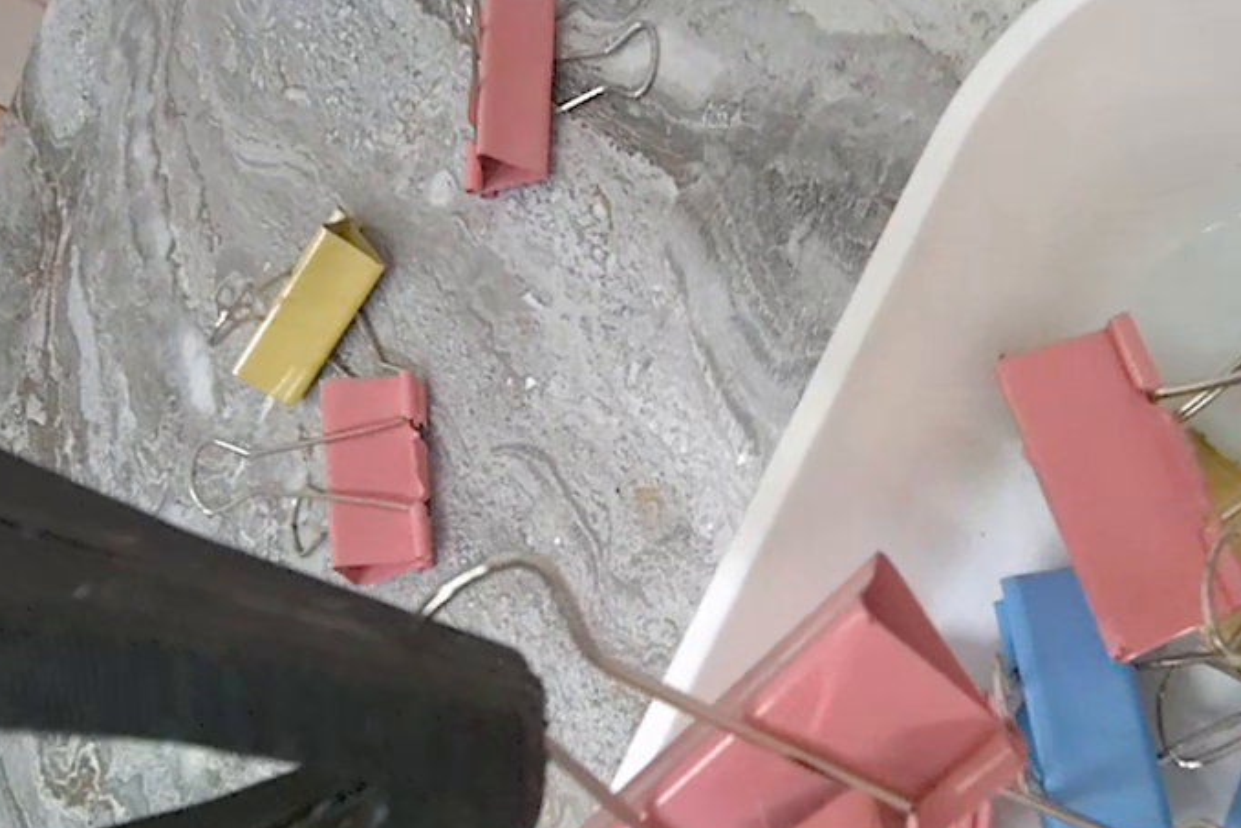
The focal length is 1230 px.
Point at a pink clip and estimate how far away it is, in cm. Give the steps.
Location: (1111, 453)
Edges: (1062, 341), (1187, 634)
Span in the image = sqrt((1187 - 1062)^2 + (634 - 341)^2) = 319 px
Real span ≈ 5.0 cm
Distance from the camera = focal length * real span / span in the image = 1230 * 5.0 / 319 = 19.3 cm
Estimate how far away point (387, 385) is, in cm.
33.4
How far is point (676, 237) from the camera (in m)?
0.30
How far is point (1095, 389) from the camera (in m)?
0.21
